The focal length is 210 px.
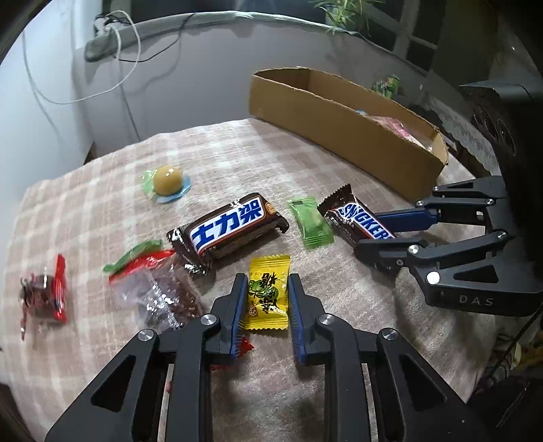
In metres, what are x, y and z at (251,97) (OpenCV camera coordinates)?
(-0.021, -0.169, 0.236)

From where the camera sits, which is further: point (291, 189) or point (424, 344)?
point (291, 189)

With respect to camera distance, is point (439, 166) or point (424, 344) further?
point (439, 166)

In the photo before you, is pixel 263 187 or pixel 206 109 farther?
pixel 206 109

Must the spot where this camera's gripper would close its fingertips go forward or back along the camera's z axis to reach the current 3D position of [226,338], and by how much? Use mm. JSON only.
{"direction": "back", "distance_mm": 58}

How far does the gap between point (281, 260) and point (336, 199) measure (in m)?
0.067

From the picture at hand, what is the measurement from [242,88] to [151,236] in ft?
1.965

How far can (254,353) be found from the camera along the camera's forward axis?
98mm

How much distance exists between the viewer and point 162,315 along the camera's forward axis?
0.285 feet

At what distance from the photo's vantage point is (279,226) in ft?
0.472

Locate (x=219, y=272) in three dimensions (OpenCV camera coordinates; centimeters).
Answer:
(-3.0, 2.9, 12.6)

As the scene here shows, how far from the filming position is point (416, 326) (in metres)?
0.109

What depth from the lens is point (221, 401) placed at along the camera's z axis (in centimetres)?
7.8

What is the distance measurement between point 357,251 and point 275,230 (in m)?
0.062

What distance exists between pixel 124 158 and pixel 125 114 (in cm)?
44.3

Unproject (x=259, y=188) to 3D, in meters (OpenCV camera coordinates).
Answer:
(-0.007, -0.031, 0.174)

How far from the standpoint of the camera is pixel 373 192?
7.56 inches

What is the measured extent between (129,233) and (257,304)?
4.31 inches

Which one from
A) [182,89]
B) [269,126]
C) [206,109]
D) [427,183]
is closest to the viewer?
[427,183]

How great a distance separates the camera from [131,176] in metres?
0.169

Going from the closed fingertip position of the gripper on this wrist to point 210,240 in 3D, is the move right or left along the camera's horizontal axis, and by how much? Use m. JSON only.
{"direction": "left", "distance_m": 0.033}

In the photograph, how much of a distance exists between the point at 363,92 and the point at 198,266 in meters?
0.354

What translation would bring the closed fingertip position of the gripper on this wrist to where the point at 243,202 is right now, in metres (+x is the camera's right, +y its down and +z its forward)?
(-0.016, -0.050, 0.006)

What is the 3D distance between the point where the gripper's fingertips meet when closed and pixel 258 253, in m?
0.019

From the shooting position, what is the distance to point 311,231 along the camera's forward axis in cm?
14.9

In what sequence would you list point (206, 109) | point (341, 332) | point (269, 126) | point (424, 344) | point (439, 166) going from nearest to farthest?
1. point (341, 332)
2. point (424, 344)
3. point (439, 166)
4. point (269, 126)
5. point (206, 109)

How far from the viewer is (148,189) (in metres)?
0.160
